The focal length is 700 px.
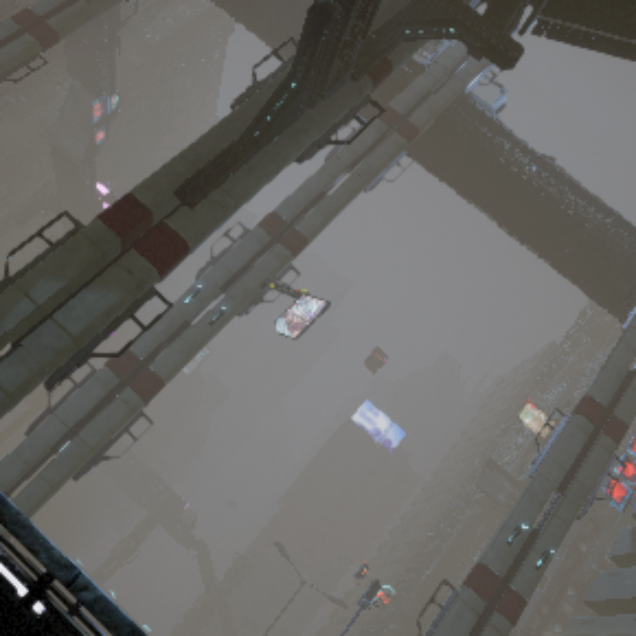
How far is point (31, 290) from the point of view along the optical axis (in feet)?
51.1

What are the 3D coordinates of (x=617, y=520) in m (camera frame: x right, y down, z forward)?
(24.48, 16.73, 60.25)

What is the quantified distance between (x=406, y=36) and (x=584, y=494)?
19.1 meters

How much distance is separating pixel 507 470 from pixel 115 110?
49209 millimetres

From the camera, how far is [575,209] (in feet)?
124

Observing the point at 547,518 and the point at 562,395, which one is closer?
the point at 547,518

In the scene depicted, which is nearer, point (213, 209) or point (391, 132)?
point (213, 209)

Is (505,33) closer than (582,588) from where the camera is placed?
Yes

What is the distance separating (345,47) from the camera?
62.8ft

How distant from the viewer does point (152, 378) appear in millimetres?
26421

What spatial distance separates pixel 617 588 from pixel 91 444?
27.7 metres

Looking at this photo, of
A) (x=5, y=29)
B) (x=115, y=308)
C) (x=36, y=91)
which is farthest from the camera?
(x=36, y=91)

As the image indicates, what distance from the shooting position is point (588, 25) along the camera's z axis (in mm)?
22172

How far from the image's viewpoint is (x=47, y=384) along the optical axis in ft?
49.5

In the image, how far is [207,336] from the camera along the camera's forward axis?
1092 inches

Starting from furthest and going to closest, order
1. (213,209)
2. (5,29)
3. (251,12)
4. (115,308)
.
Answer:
(251,12) > (5,29) > (213,209) > (115,308)

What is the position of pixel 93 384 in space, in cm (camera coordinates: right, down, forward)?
(-851, 247, 2578)

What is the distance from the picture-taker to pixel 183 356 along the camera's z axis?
27.1m

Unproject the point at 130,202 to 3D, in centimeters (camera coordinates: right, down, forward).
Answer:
(-471, -287, 1705)

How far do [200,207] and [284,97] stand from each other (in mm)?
3580

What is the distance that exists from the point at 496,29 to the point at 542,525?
59.7ft

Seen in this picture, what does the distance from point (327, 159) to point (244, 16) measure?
51.0ft

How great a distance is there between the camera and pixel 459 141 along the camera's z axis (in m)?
39.2
